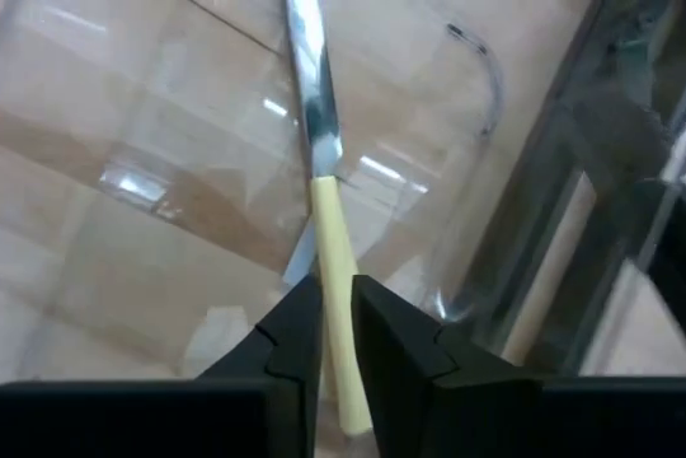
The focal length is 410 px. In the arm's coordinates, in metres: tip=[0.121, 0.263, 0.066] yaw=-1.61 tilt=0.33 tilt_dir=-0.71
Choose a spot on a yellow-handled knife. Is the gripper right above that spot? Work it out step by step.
Yellow-handled knife: pixel (329, 229)
Spot straight below the gripper: (295, 252)
Gap right in the image ≈ 0.013 m
Gap up in the image ≈ 0.012 m
Image right, in the arm's axes = (cos(yaw), sin(yaw)) = (cos(-1.61), sin(-1.61)) = (-0.039, -0.999)
Image up, in the arm's axes = (-sin(yaw), cos(yaw)) = (0.999, -0.039)
Move = gap right × image right + gap up × image up = 0.013 × (-0.039, -0.999) + 0.012 × (0.999, -0.039) = (0.011, -0.013) m
Goal = tip + move = (0.121, 0.263) + (0.011, -0.013) = (0.132, 0.250) m
Distance to move = √(0.011² + (-0.013)²) = 0.017 m
Lined up (within 0.02 m)? 0.017 < 0.02, so yes
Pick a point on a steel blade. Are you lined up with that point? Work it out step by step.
Steel blade: pixel (309, 90)
Spot straight below the gripper: (295, 252)
Gap right in the image ≈ 0.005 m
Gap up in the image ≈ 0.069 m
Image right, in the arm's axes = (cos(yaw), sin(yaw)) = (cos(-1.61), sin(-1.61)) = (-0.039, -0.999)
Image up, in the arm's axes = (-sin(yaw), cos(yaw)) = (0.999, -0.039)
Move = gap right × image right + gap up × image up = 0.005 × (-0.039, -0.999) + 0.069 × (0.999, -0.039) = (0.069, -0.008) m
Goal = tip + move = (0.121, 0.263) + (0.069, -0.008) = (0.190, 0.255) m
Distance to move = √(0.069² + (-0.008)²) = 0.069 m
Lined up (within 0.02 m)? 0.069 ≥ 0.02, so no
